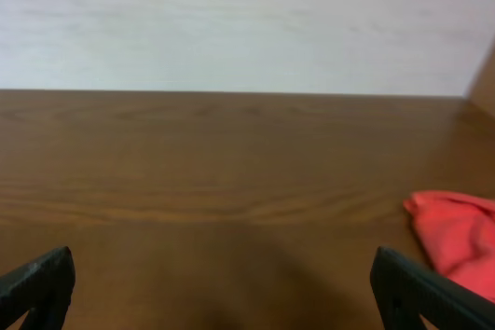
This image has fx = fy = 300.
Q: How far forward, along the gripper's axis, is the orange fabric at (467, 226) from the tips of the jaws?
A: The orange fabric at (467, 226) is 0.181 m ahead.
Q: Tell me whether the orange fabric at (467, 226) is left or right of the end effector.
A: Right, judging by the image.
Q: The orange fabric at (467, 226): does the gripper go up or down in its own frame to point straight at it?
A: Move down.
